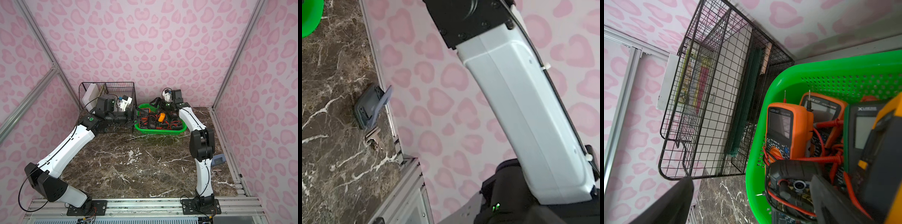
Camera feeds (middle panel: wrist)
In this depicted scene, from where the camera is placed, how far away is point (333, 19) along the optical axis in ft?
1.81

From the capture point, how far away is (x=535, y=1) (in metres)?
0.65

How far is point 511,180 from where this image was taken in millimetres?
382

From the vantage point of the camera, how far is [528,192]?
362 mm

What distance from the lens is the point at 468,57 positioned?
26.2 centimetres

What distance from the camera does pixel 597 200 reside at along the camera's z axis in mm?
316

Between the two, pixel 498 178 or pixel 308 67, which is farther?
pixel 308 67

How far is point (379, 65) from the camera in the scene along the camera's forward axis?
771mm

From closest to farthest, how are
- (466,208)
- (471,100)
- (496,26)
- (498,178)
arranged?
(496,26)
(498,178)
(466,208)
(471,100)

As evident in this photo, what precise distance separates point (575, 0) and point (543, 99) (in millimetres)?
445

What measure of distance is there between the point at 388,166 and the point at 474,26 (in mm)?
533

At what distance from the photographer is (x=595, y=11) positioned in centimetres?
63.4

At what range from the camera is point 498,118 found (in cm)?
29.4

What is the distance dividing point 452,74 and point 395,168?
0.26 meters

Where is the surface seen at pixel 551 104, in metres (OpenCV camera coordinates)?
(0.086, -0.009, 0.284)

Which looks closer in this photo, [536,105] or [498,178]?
[536,105]

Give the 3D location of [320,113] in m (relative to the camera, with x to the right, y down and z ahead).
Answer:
(-0.244, 0.004, 0.509)

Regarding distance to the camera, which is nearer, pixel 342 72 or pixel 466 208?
pixel 466 208

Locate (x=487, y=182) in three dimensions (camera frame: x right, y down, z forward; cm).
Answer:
(4.2, 8.4, 42.6)

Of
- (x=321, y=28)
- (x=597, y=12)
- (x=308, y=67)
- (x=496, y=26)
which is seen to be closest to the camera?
(x=496, y=26)

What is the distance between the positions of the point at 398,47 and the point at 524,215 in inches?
21.31

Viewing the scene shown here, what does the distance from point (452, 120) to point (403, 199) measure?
22.5 centimetres

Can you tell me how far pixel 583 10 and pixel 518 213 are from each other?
1.506ft
